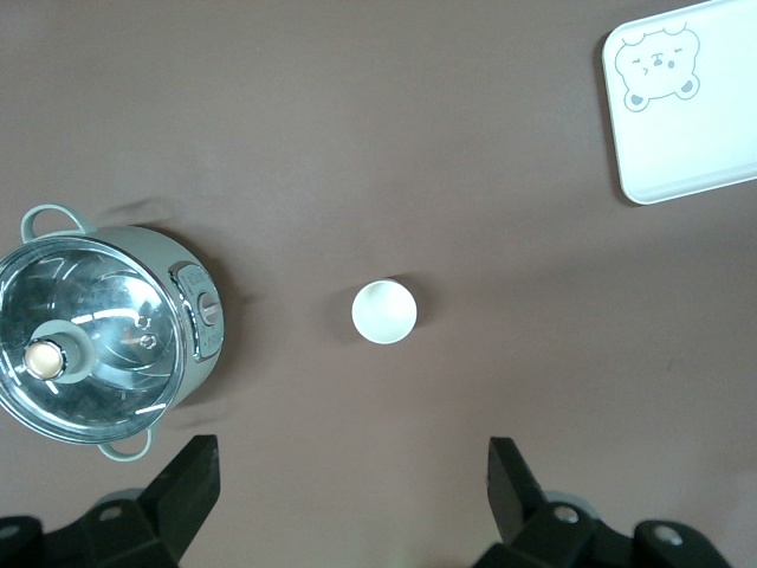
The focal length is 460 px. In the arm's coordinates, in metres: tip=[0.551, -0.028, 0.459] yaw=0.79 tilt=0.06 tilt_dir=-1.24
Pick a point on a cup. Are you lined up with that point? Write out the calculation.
Cup: at (385, 310)
Where the gripper would land: (383, 294)
Offset right in the picture: about 0.002 m
Offset up in the picture: about -0.019 m
Picture right, in the arm's axes = (cos(yaw), sin(yaw)) = (cos(0.79), sin(0.79)) = (0.704, 0.710)
Picture up, in the arm's axes = (-sin(yaw), cos(yaw)) = (-0.710, 0.704)
Move = offset right * picture right + offset up * picture up = 0.002 * (0.704, 0.710) + (-0.019) * (-0.710, 0.704) = (0.015, -0.012) m
New position = tip + move = (0.551, -0.028) + (0.015, -0.012) = (0.566, -0.040) m
Distance to move = sqrt(0.015^2 + (-0.012)^2) = 0.019 m
Lined up (within 0.02 m)? 0.019 < 0.02, so yes
